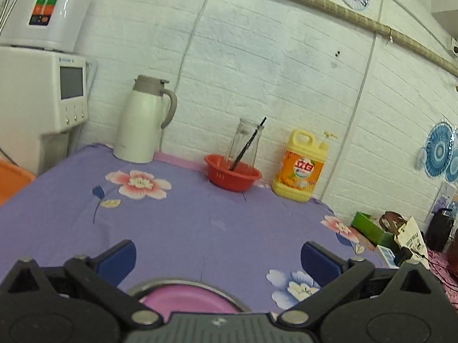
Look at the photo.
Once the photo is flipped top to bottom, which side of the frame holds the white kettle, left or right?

left

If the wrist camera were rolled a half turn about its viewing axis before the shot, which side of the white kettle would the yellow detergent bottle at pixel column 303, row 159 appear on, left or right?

left

